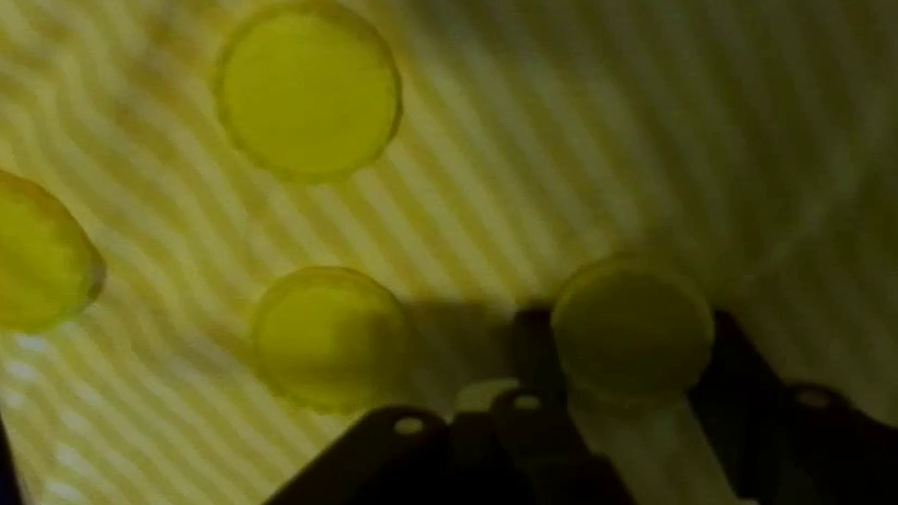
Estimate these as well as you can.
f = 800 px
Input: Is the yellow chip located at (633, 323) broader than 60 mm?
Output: No.
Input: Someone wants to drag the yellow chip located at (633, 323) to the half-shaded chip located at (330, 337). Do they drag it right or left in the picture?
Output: left
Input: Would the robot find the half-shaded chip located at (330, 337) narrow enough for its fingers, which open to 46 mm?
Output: Yes.
